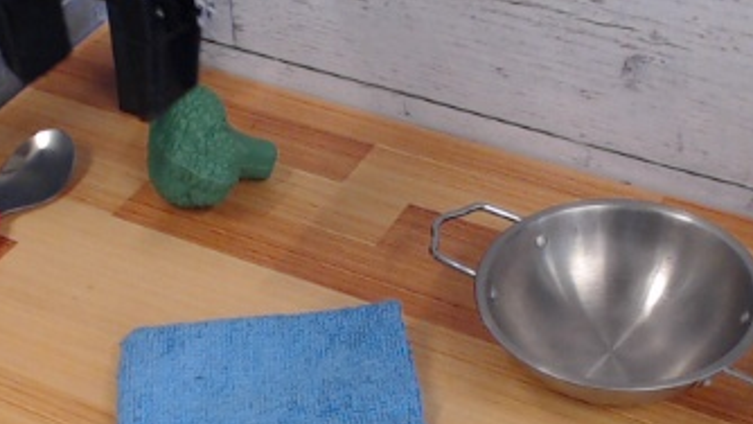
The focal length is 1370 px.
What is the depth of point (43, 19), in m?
0.483
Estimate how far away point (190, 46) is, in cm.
45.9
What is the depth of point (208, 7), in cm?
43.5
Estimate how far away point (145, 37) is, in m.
0.433
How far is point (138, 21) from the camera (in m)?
0.430
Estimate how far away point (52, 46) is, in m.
0.491
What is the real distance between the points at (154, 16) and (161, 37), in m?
0.008
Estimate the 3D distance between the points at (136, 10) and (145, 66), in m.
0.020
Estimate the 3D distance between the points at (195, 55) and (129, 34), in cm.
3.0
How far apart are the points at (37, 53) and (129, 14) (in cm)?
7.0
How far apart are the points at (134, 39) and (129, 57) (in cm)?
0.8
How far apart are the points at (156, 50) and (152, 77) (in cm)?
1.1
